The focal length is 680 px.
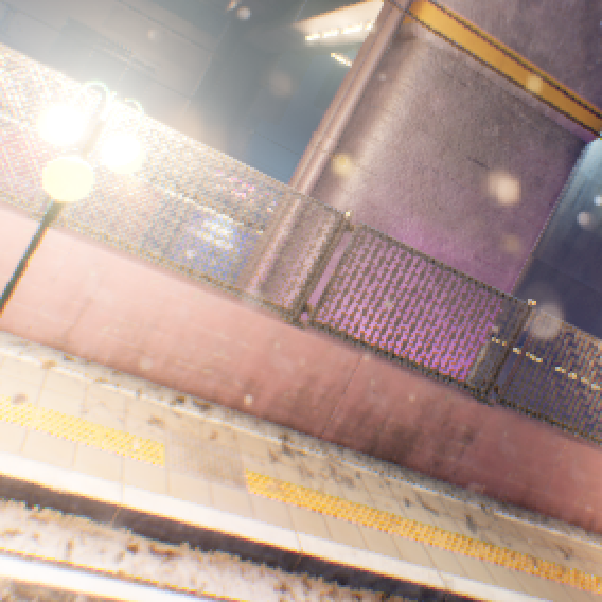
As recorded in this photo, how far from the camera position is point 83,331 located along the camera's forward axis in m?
6.70

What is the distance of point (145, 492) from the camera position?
210 inches

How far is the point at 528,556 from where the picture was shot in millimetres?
7286

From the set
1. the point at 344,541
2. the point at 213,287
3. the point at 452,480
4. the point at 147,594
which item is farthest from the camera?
the point at 452,480

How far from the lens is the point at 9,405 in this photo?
5.57 meters

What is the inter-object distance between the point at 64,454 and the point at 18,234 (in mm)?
2062

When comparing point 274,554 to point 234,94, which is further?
point 234,94

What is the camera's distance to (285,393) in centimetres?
732

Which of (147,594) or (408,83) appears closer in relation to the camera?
(147,594)

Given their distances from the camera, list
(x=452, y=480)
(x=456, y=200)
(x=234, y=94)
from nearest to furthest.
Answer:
(x=452, y=480) → (x=456, y=200) → (x=234, y=94)

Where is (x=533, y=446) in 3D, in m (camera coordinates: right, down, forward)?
(2.82, 1.70, 8.24)

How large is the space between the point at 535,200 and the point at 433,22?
288 centimetres

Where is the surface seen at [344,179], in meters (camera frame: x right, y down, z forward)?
(0.58, -1.58, 8.58)

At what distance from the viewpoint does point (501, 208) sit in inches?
354

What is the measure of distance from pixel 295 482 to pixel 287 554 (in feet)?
3.32

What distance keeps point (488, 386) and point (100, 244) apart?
4410 millimetres

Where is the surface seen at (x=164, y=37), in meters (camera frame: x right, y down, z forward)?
(-9.27, -18.30, 46.34)

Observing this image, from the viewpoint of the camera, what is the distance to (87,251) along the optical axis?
21.2 feet

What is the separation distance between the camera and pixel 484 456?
320 inches

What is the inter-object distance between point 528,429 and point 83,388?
16.2 feet

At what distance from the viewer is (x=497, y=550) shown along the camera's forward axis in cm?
707

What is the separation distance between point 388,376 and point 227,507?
2503 millimetres

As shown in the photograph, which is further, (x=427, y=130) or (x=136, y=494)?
(x=427, y=130)
